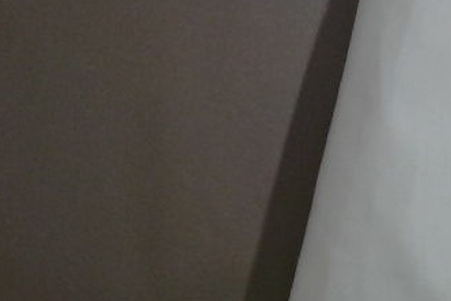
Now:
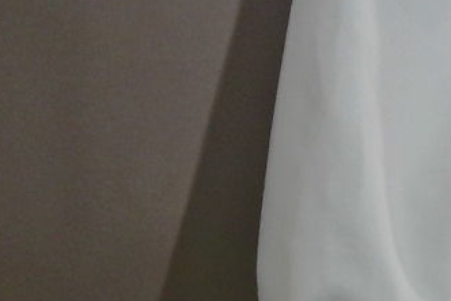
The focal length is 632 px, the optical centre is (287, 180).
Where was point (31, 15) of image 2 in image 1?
[113, 23]
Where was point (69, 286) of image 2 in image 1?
out of view
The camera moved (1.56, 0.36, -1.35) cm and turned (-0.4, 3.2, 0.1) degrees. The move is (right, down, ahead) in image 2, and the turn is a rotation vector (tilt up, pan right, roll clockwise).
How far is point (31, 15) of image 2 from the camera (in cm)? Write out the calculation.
In image 1: (113, 23)
Lens distortion: small
Corrected for the turn = (113, 23) rotated by (0.4, -3.2, -0.1) degrees = (74, 16)
Parallax in x = 74 - 31 = 43 px
Pixels from centre = 74 - 287 = -213 px
Depth = (focal length * move right - pixels from centre * move ahead) / parallax = (632 * 1.56 - (-213) * (-1.35)) / 43 = (985.92 - 287.55) / 43 = 698.37 / 43 = 16.2 cm
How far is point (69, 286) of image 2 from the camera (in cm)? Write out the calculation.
In image 1: out of view, so can't triangulate
Depth by eye ~ 16.2 cm
